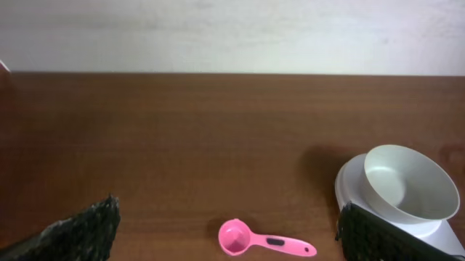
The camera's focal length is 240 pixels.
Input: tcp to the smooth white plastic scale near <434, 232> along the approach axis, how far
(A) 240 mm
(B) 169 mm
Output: (B) 169 mm
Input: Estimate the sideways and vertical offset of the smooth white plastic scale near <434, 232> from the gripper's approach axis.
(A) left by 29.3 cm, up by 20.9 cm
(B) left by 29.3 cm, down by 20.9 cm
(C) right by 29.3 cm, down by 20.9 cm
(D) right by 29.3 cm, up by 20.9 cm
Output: (C) right by 29.3 cm, down by 20.9 cm
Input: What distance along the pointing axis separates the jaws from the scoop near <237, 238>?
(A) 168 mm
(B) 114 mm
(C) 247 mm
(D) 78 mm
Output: (A) 168 mm
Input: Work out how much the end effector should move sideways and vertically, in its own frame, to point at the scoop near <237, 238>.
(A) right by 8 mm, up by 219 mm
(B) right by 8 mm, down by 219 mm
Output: (B) right by 8 mm, down by 219 mm
